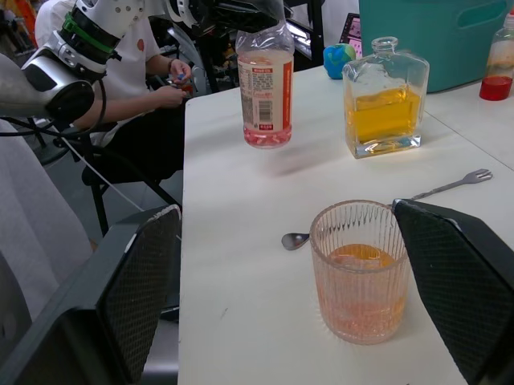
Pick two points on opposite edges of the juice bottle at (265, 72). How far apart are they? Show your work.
Actual size ≈ 13.7 cm
Endpoints: (265, 30), (265, 147)
Size in pixels = 147 - 30 = 117 px
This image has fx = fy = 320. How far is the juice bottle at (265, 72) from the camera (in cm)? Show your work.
Depth = focal length × actual size / size in pixels = 320 × 13.7 / 117 = 37.5 cm
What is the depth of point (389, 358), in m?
0.232
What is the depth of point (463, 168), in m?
0.376
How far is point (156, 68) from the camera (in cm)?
116.9
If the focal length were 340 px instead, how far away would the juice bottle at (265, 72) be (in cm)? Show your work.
Depth = focal length × actual size / size in pixels = 340 × 13.7 / 117 = 39.8 cm
